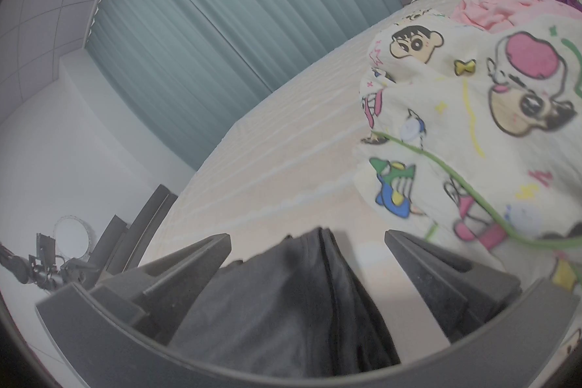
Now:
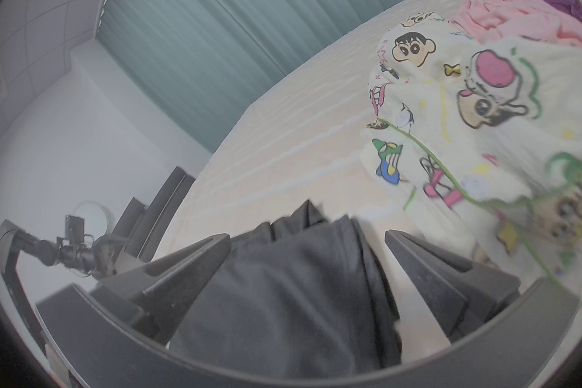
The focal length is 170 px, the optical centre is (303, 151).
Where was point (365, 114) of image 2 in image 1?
[356, 128]
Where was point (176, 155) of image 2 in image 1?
[160, 173]
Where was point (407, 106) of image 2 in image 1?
[415, 113]
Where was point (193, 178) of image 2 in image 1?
[175, 198]
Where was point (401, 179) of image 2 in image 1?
[414, 212]
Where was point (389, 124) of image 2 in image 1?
[389, 138]
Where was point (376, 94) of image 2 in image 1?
[371, 102]
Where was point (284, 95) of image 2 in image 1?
[269, 111]
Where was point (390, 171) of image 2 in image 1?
[396, 200]
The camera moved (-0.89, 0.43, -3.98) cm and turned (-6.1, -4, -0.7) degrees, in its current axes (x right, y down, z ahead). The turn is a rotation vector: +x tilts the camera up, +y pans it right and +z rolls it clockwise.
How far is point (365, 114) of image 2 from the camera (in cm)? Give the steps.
In image 1: (356, 128)
Lens distortion: small
Without the rotation = (356, 128) rotated by (6.1, 4, 0.7) degrees = (371, 109)
Shift in x = 371 - 365 = 6 px, too small to triangulate
Depth ~ 24.6 cm
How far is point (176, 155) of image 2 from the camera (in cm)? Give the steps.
In image 1: (160, 173)
Lens distortion: too large to triangulate
Depth ~ 190.2 cm
